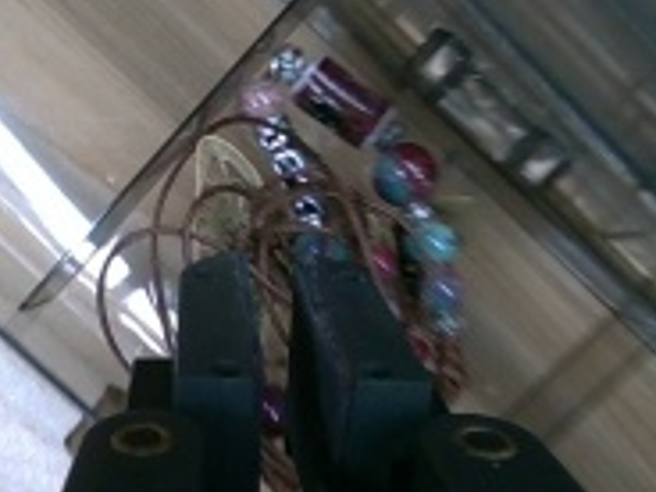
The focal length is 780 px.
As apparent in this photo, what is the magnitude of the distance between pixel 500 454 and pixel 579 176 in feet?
0.36

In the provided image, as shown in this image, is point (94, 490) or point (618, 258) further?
point (618, 258)

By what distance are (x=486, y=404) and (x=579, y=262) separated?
3.5cm

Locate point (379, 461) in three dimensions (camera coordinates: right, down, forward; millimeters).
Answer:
(5, 22, 79)

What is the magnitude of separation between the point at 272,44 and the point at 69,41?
0.04 metres

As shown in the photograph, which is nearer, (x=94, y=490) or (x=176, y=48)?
(x=94, y=490)

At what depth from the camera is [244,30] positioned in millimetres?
162

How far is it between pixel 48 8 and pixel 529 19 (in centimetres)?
9.9

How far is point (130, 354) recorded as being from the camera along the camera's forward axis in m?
0.16

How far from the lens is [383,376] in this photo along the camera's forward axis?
79mm

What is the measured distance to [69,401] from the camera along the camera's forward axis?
6.17 inches

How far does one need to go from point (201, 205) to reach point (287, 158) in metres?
0.02

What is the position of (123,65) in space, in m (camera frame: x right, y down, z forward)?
(-0.043, -0.037, 0.159)

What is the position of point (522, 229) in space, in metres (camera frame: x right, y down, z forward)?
(0.039, -0.003, 0.170)

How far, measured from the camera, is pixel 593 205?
172 mm

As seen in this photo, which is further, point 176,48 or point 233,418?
point 176,48

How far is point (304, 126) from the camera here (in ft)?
0.53

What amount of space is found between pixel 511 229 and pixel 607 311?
2.7 cm

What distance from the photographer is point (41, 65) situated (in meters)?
0.16

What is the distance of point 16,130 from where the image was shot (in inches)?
6.12

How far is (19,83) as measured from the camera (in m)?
0.16
